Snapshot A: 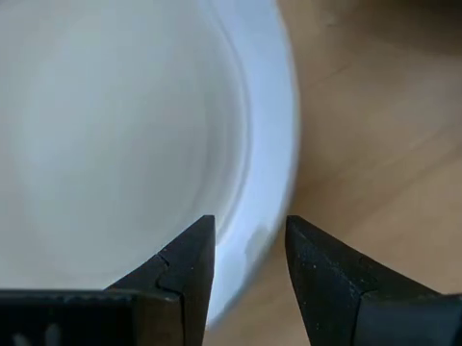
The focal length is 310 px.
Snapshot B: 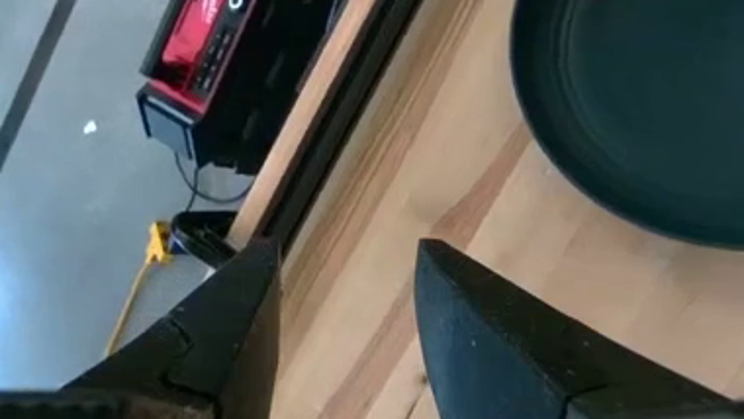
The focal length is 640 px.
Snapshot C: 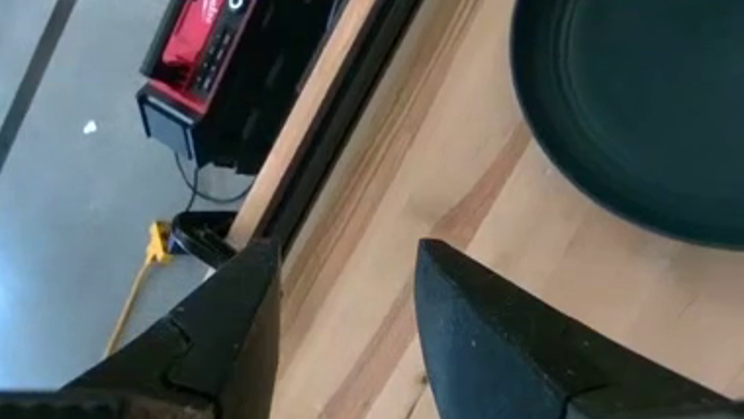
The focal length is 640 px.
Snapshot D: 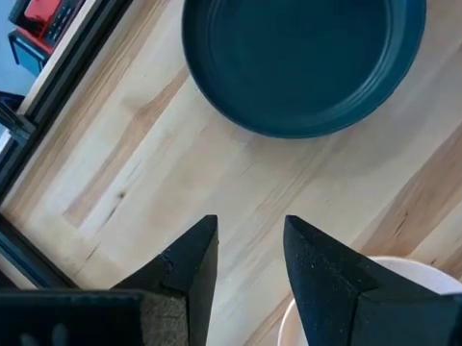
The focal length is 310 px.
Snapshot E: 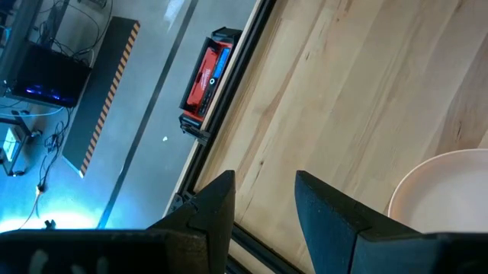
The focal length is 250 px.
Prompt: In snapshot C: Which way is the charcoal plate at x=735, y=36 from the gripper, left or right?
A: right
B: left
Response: A

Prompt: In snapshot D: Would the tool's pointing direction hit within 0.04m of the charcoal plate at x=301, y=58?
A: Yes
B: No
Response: B

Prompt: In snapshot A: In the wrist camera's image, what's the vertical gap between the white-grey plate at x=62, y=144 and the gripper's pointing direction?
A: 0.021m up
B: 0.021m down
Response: A

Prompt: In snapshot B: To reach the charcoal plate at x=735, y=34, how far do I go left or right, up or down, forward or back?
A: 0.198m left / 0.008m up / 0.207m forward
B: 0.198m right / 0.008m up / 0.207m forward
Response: B

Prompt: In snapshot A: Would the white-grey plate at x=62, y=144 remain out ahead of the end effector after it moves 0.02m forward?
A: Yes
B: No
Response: A

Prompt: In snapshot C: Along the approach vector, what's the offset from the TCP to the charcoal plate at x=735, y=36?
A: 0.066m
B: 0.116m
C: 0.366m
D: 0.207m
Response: D

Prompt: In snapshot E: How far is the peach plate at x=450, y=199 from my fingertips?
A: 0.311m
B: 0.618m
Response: A

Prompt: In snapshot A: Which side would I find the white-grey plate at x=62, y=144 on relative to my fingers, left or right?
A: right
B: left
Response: B

